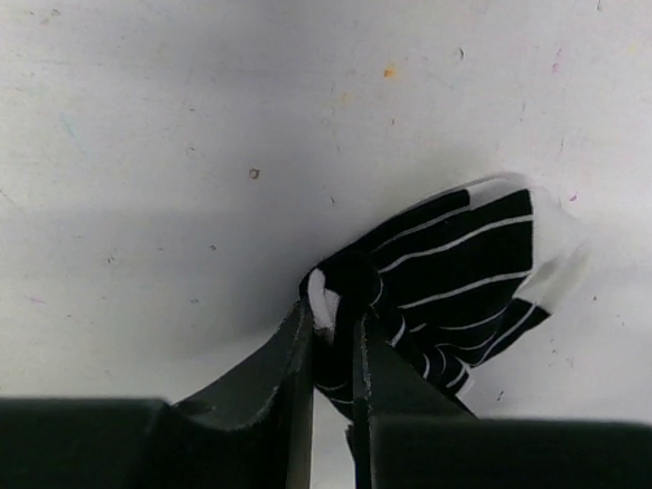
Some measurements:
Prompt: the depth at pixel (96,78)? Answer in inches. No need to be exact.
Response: 4 inches

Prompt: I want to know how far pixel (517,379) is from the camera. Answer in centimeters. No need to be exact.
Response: 23 centimeters

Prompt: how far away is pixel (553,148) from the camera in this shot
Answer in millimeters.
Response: 167 millimeters

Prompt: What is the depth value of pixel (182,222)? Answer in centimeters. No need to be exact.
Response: 13 centimeters

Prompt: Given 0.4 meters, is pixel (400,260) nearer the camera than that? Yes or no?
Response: yes

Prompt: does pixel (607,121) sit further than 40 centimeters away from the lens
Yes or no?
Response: no

